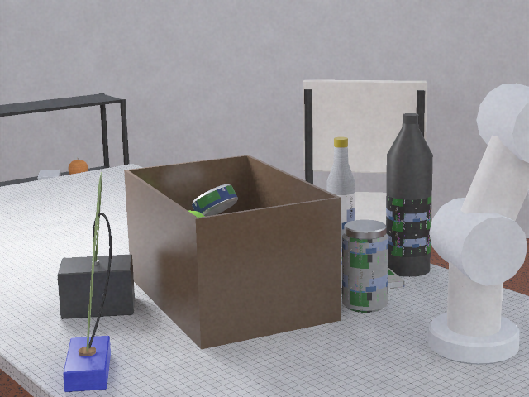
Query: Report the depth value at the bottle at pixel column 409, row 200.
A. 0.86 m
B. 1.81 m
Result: B
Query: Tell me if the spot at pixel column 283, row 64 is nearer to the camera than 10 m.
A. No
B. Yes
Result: B
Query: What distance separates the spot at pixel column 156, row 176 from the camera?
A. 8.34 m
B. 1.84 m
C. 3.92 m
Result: B
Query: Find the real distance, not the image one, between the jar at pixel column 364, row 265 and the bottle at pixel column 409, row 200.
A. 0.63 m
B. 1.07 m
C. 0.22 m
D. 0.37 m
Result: C
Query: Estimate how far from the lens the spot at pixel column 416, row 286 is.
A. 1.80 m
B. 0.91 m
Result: A
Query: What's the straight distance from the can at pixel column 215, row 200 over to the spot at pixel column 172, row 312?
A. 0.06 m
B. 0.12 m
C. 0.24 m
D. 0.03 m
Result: C
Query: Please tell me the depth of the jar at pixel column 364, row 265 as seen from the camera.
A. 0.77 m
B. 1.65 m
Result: B
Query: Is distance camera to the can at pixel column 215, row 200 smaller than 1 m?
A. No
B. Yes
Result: A
